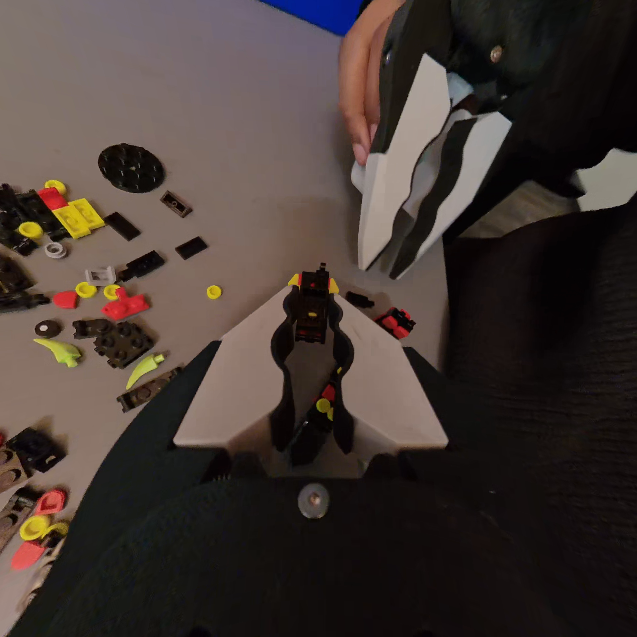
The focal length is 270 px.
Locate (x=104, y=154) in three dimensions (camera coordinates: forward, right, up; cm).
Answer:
(15.2, -12.2, 9.3)

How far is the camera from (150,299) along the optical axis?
14.3 centimetres

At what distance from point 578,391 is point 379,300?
0.13 m

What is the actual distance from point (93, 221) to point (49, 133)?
0.196 feet

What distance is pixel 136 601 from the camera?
0.04 meters

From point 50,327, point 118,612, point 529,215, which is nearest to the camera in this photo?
point 118,612

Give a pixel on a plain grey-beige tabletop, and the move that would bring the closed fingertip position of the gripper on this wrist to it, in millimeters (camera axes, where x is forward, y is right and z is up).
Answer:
(220, 86), offset (55, -76, 166)

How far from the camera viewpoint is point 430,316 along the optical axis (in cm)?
22.3

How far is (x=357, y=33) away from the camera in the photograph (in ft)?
0.49

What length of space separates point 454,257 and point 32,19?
363 millimetres

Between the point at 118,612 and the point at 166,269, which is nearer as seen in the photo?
the point at 118,612

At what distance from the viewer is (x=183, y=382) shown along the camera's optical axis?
0.08m

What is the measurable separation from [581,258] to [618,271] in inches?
1.26

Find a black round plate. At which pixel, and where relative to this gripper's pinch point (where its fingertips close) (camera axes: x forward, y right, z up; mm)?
(131, 168), offset (6, -111, 75)

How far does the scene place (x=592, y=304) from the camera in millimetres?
171

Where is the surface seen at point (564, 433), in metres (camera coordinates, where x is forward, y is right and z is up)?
(0.153, 0.140, -0.065)

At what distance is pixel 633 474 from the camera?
13.7cm

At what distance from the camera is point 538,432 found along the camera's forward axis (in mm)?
156

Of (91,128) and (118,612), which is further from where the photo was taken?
(91,128)
